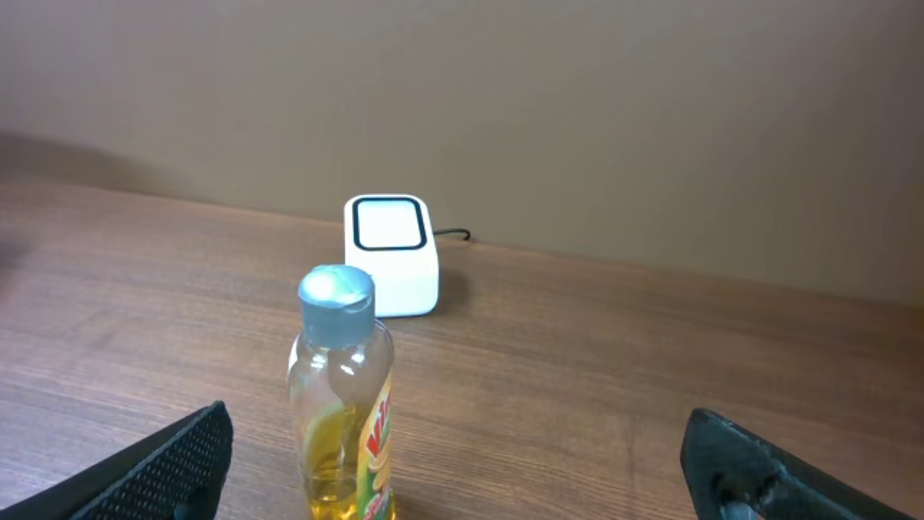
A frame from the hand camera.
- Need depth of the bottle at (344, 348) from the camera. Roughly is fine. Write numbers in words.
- one hundred ninety-four millimetres
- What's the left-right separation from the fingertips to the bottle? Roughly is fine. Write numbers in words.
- left: forty-seven millimetres
